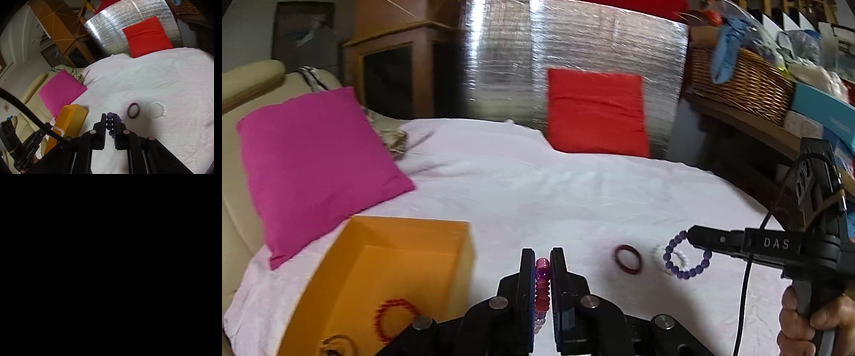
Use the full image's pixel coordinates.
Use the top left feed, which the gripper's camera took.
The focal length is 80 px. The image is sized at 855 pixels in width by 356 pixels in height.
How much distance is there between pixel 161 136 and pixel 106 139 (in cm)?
16.4

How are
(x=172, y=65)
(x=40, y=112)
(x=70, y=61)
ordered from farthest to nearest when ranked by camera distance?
1. (x=70, y=61)
2. (x=40, y=112)
3. (x=172, y=65)

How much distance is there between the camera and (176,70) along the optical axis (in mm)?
245

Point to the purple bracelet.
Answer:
[110, 122]

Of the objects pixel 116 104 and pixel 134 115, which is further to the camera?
pixel 116 104

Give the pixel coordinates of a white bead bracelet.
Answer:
(156, 109)

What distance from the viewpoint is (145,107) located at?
9.28 inches

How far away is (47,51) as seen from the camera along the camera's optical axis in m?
3.236

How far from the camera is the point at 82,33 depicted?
2.684ft

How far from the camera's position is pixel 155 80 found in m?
0.281

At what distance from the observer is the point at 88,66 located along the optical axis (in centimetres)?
79.0

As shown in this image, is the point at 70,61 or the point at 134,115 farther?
the point at 70,61

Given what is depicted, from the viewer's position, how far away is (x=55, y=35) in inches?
29.38

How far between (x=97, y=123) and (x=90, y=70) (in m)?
0.665

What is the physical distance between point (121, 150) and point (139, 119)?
0.104 meters

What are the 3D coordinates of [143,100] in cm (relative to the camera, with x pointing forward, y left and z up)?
(25.4, -11.8, -2.1)

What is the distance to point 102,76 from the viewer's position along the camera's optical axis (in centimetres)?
61.7

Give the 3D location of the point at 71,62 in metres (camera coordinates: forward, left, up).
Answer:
(1.056, 0.533, 0.466)

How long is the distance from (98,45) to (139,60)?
2.286 ft
